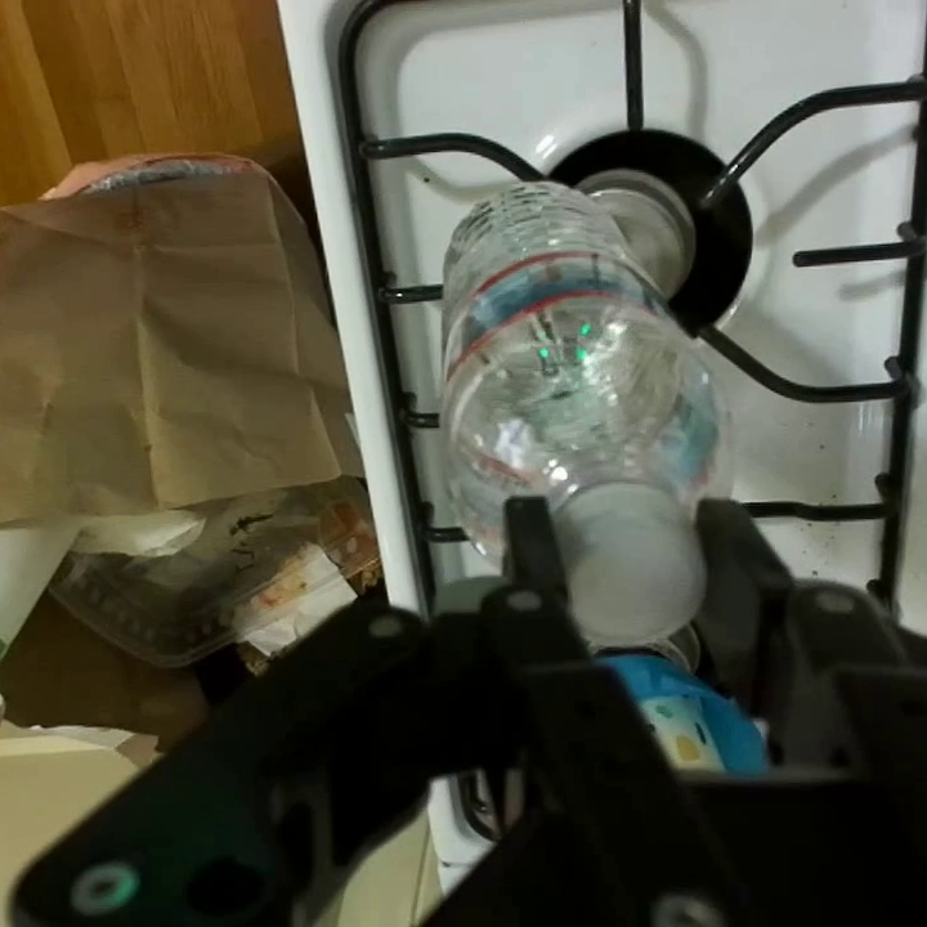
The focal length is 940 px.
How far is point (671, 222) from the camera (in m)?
0.403
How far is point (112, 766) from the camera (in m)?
1.063
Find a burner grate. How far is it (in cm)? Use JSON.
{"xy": [918, 92], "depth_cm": 35.6}
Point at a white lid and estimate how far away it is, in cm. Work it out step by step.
Pixel: (626, 536)
Edges: (615, 483), (649, 641)
Size in the image = sqrt((649 - 615)**2 + (641 - 483)**2) = 162 px
Real size ~ 2.8 cm
Distance = focal length * real size / size in the image = 940 * 2.8 / 162 = 16.2 cm
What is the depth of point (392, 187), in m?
0.412
